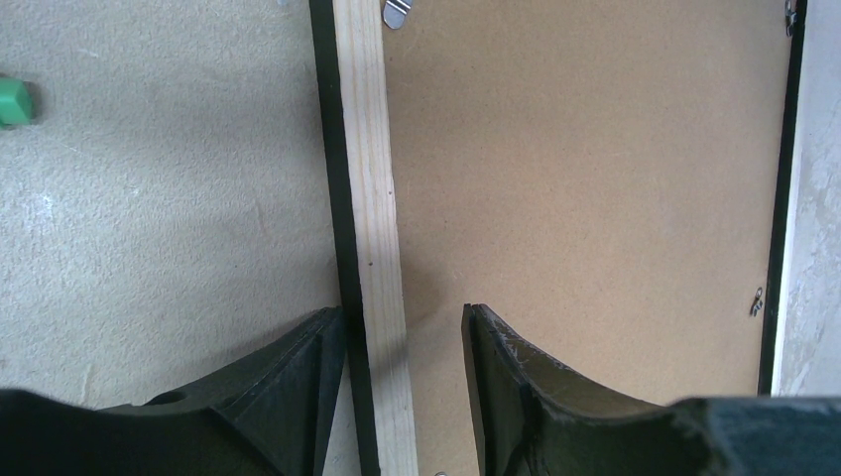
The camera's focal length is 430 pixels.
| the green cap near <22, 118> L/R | left |
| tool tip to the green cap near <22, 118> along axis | 0.7 cm |
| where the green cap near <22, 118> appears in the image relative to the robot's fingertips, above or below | above |
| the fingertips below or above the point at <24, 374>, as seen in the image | above |
